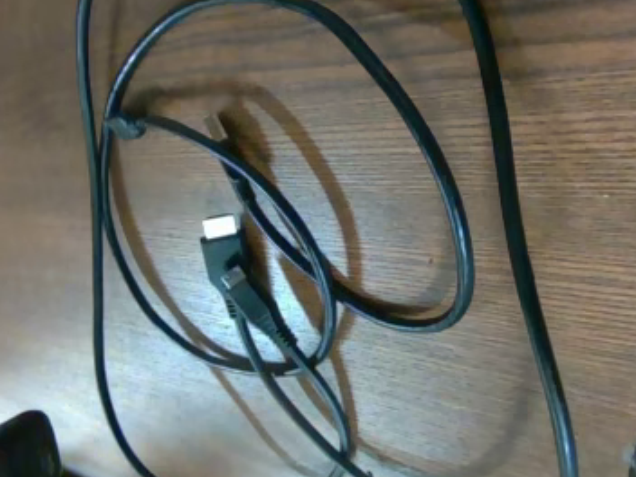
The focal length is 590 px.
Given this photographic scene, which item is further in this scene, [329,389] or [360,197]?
[329,389]

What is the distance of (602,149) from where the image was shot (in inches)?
6.70

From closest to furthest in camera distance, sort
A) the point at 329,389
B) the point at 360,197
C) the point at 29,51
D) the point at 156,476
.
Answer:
the point at 360,197 < the point at 329,389 < the point at 29,51 < the point at 156,476

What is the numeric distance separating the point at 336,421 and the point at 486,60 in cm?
18.5

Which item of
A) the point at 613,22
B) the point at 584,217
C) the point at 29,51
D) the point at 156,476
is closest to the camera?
the point at 613,22

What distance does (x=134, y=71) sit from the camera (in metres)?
0.29

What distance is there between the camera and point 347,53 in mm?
212

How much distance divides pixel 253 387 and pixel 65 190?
0.17 metres

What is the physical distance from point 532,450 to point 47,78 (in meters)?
0.31

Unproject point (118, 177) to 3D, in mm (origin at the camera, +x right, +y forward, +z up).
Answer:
(-110, 329, 33)

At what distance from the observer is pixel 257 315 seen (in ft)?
0.89

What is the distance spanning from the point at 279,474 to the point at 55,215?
0.709 feet

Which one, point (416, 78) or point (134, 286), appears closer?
point (416, 78)

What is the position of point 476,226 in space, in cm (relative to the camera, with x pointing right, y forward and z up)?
(5.6, 20.5, 0.4)

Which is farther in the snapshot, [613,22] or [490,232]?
[490,232]

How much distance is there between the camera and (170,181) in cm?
30.1

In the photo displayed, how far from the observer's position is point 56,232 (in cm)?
39.4

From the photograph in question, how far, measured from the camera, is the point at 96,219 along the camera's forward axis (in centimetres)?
34.5

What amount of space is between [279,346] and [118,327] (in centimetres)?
16.2

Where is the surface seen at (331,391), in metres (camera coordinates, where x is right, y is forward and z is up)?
(0.007, 0.283, -0.073)

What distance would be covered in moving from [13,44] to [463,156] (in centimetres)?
28.1

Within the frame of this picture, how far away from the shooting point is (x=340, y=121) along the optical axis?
8.86 inches

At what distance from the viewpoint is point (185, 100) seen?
274mm
